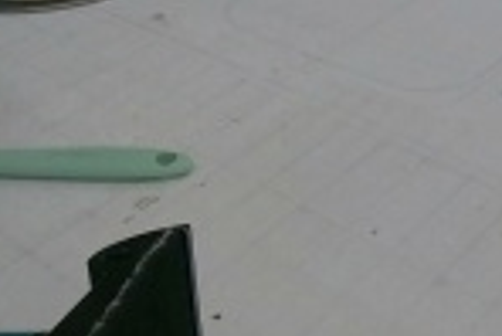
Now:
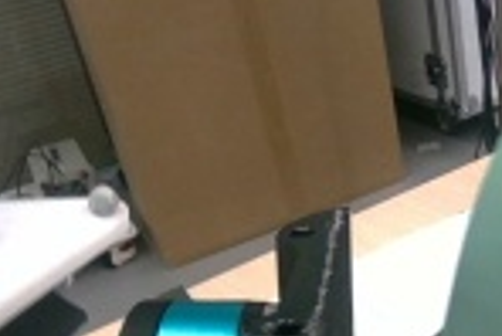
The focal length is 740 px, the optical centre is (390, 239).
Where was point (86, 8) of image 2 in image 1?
out of view
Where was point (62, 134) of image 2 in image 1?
out of view
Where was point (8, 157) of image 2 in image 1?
out of view
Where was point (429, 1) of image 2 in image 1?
out of view
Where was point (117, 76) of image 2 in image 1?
out of view
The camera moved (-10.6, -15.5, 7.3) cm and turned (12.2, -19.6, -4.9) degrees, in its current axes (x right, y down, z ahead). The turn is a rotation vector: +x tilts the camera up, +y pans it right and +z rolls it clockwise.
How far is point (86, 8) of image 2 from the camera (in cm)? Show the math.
Same point in image 1: out of view, so can't triangulate
Depth by eye: about 148.4 cm
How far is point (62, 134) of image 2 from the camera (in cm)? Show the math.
Same point in image 1: out of view, so can't triangulate
Depth by eye: about 228.1 cm
